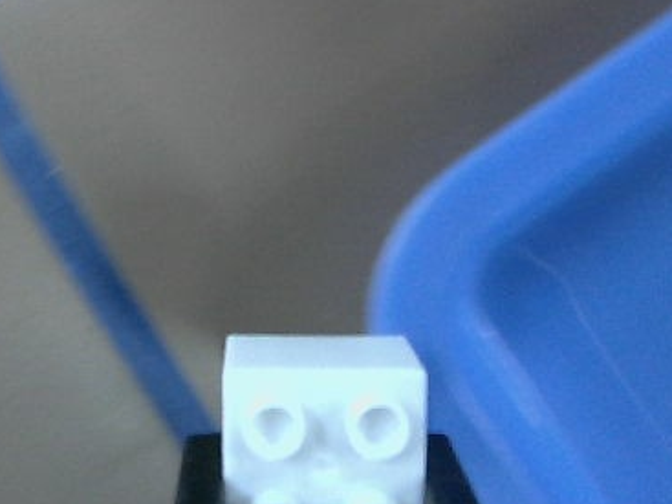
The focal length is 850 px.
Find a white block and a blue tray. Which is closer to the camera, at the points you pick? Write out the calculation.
White block: at (321, 411), depth ≈ 13.4 cm
Blue tray: at (610, 288), depth ≈ 19.2 cm
Compare the depths: 13.4 < 19.2
Closer to the camera: white block
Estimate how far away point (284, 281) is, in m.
0.20
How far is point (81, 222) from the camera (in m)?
0.20
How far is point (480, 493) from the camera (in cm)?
16.7
